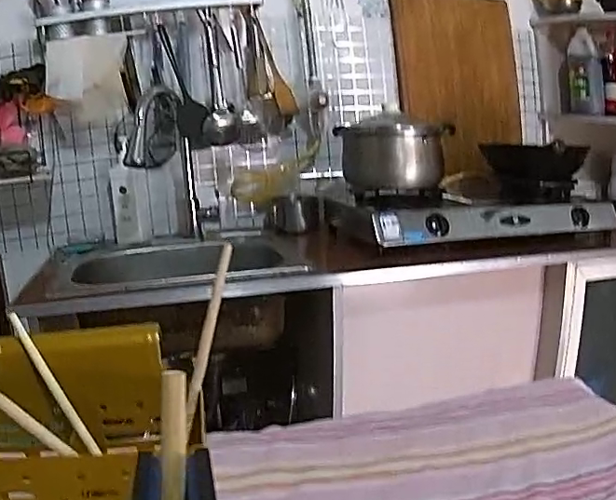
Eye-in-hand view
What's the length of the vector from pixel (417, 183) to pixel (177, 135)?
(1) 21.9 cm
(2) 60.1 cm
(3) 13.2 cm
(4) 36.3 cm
(2) 60.1 cm
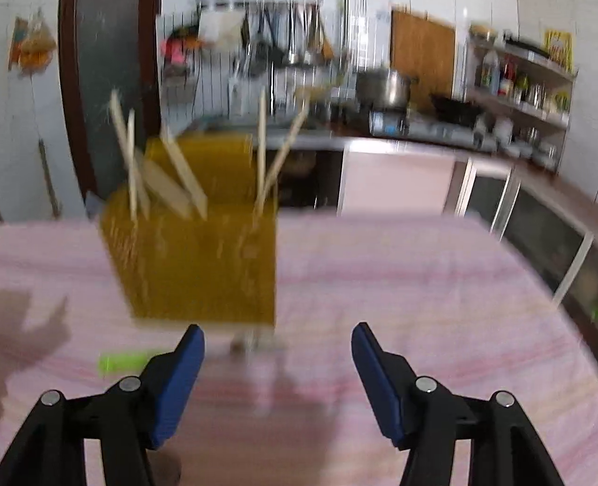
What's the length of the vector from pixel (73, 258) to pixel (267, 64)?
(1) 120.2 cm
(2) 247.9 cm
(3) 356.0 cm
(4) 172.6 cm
(1) 120.2 cm
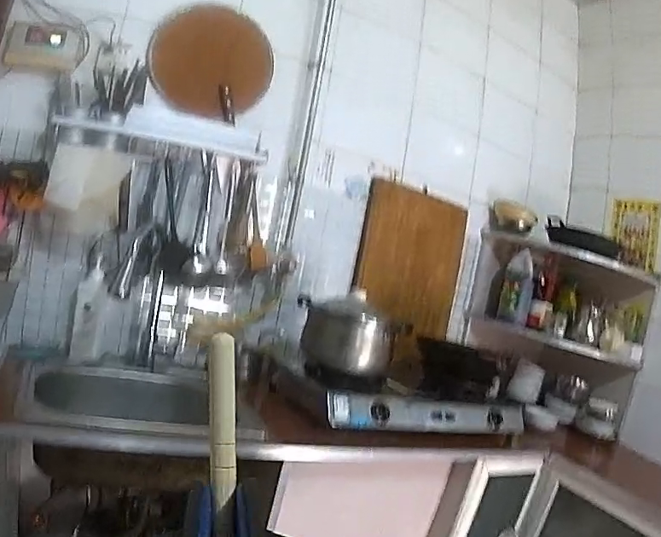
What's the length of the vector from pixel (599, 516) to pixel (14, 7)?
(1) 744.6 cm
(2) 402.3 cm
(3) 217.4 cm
(3) 217.4 cm
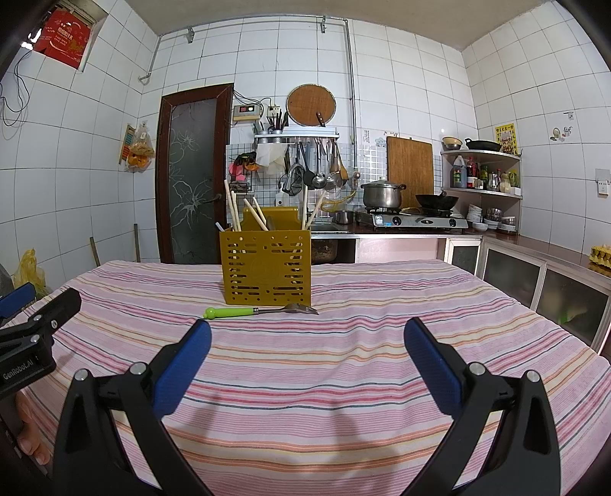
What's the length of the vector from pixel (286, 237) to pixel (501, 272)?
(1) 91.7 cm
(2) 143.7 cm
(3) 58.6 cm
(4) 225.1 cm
(2) 143.7 cm
